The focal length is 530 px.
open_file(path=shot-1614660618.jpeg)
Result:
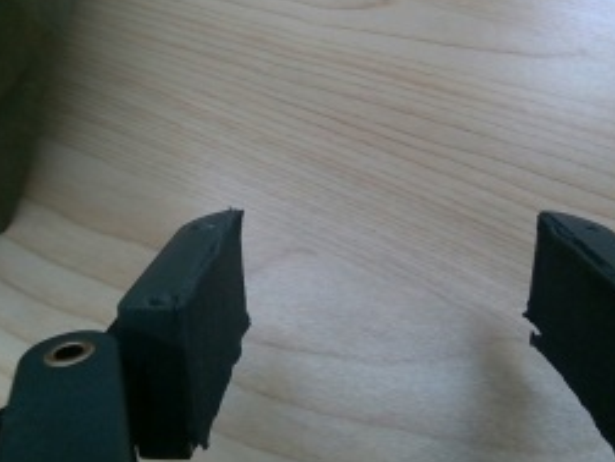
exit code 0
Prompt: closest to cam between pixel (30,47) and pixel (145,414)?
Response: pixel (145,414)

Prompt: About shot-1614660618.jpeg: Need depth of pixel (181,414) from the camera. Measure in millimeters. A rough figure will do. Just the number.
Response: 71

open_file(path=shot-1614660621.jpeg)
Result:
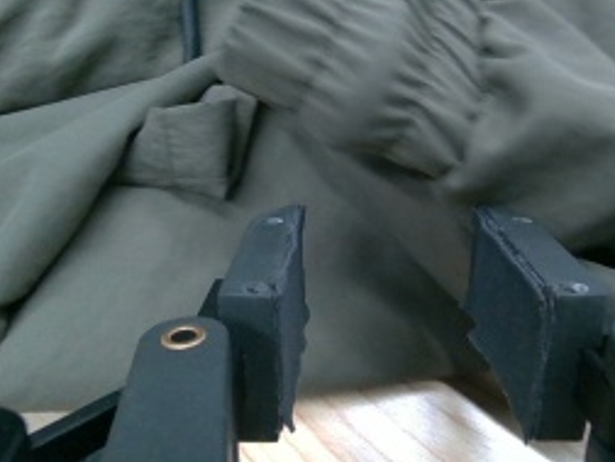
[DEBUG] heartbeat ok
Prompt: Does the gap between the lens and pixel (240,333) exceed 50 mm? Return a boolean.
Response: True

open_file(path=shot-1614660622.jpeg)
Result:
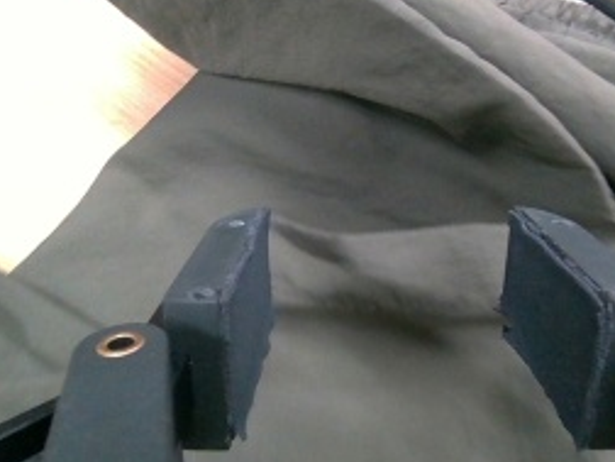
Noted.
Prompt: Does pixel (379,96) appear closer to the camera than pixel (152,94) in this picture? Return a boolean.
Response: True

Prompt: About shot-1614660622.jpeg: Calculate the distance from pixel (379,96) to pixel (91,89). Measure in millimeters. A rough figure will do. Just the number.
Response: 131

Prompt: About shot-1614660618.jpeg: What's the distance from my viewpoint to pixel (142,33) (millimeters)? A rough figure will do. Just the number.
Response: 180

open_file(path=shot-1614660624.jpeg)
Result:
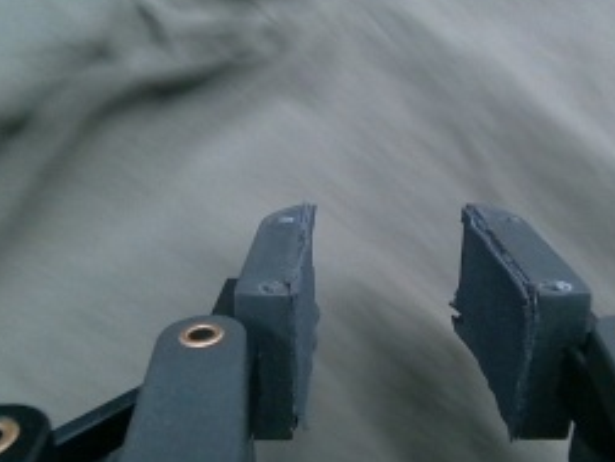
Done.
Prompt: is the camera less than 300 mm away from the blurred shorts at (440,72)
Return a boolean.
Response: True

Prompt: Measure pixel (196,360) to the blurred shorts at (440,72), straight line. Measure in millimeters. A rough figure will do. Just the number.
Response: 146

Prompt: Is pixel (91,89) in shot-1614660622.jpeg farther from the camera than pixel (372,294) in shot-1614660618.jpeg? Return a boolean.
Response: True

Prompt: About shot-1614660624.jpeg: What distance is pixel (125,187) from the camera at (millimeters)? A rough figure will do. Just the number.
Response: 169

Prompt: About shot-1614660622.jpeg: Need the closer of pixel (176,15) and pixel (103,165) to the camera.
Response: pixel (176,15)

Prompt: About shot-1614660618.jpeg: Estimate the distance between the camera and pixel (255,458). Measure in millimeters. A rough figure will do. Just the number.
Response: 113

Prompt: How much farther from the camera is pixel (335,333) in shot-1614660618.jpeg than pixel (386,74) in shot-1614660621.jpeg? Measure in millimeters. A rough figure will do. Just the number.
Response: 42

